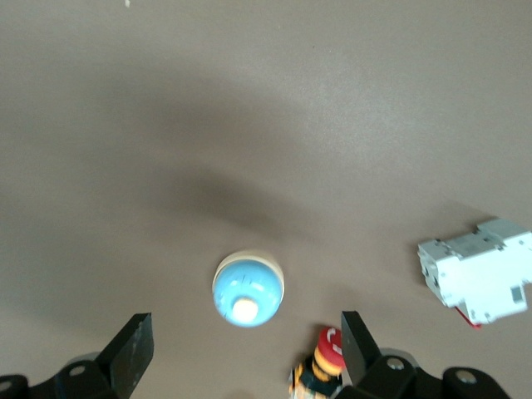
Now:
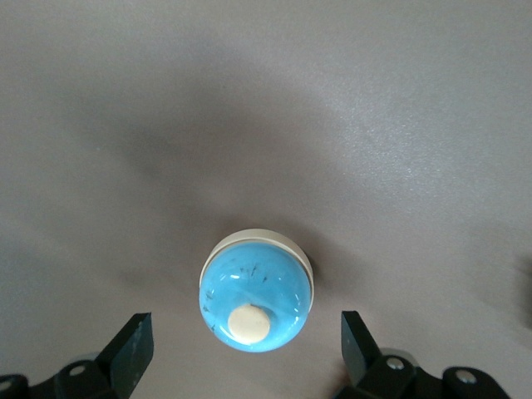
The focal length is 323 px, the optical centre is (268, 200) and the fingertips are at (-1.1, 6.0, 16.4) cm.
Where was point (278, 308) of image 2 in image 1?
[261, 299]
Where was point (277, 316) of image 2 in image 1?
[261, 304]
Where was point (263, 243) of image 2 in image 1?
[250, 260]
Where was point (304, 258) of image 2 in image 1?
[277, 265]
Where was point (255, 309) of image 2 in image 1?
[248, 302]
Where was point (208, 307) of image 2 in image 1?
[219, 304]
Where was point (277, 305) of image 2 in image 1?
[260, 297]
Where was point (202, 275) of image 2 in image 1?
[214, 283]
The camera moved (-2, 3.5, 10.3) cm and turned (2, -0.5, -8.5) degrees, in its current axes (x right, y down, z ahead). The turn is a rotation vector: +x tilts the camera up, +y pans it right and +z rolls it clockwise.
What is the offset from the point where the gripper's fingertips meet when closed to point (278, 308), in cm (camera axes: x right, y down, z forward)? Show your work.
In image 1: (261, 299)
Lens distortion: small
Without the rotation = (261, 299) rotated by (-2, 0.5, 8.5) degrees = (248, 309)
Disparity in x = 248 − 278 = -30 px
Pixels from centre = 248 − 268 = -20 px
Depth = (focal length × move right − pixels from centre × move ahead) / disparity = (323 × (-2) − (-20) × 10.3) / (-30) = (-646 − (-206)) / (-30) = -440 / (-30) = 14.7 cm
Right of the camera = (x − centre x) × depth / focal length = (278 − 268) × 14.7 / 323 = 0.5 cm
Down from the camera = (y − centre y) × depth / focal length = (308 − 200) × 14.7 / 323 = 4.9 cm
From the fingertips = (right, down, depth) − fingertips = (0.5, 4.9, 14.7) − (-1.1, 6.0, 16.4) = (1.6, -1.1, -1.7) cm
If I closed now, would that point be between the fingertips? maybe
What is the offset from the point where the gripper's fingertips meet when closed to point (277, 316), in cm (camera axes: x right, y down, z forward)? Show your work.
In image 1: (261, 304)
Lens distortion: small
Without the rotation = (261, 304) rotated by (-2, 0.5, 8.5) degrees = (247, 315)
Disparity in x = 247 − 277 = -30 px
Pixels from centre = 247 − 268 = -21 px
Depth = (focal length × move right − pixels from centre × move ahead) / disparity = (323 × (-2) − (-21) × 10.3) / (-30) = (-646 − (-216.3)) / (-30) = -429.7 / (-30) = 14.3 cm
Right of the camera = (x − centre x) × depth / focal length = (277 − 268) × 14.3 / 323 = 0.4 cm
Down from the camera = (y − centre y) × depth / focal length = (316 − 200) × 14.3 / 323 = 5.1 cm
From the fingertips = (right, down, depth) − fingertips = (0.4, 5.1, 14.3) − (-1.1, 6.0, 16.4) = (1.5, -0.9, -2.1) cm
If I closed now, would that point be between the fingertips? maybe
